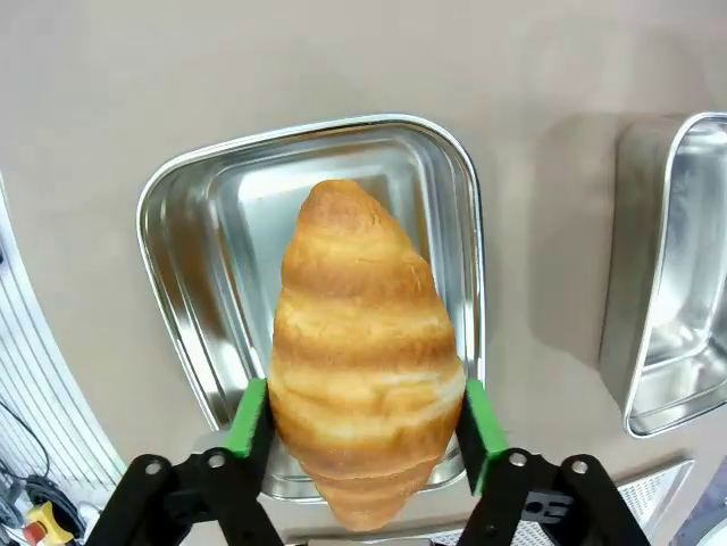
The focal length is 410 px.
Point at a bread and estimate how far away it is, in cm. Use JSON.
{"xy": [367, 374], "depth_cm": 10.8}
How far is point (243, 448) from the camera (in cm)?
10.2
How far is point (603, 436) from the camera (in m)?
0.27
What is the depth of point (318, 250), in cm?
11.3
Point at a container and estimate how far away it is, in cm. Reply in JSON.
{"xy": [218, 209], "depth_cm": 19.3}
